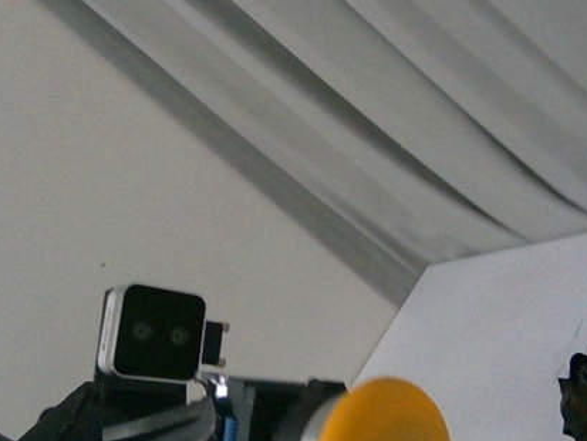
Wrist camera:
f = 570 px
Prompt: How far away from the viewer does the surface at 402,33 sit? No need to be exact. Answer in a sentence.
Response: From the lens, the surface at 402,33 is about 535 mm away.

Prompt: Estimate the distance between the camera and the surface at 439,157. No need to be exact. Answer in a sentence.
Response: The depth of the surface at 439,157 is 670 mm.

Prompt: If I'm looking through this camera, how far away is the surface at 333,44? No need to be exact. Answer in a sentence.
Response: The depth of the surface at 333,44 is 599 mm.

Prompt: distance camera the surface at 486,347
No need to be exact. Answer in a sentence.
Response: The z-distance from the camera to the surface at 486,347 is 671 mm.

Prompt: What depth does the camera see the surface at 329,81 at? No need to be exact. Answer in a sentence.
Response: The depth at the surface at 329,81 is 652 mm.

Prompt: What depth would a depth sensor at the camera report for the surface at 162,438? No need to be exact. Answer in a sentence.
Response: Along the camera's viewing axis, the surface at 162,438 is 168 mm out.

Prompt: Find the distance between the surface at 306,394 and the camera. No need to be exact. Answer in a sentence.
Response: Looking through the camera, the surface at 306,394 is about 140 mm away.

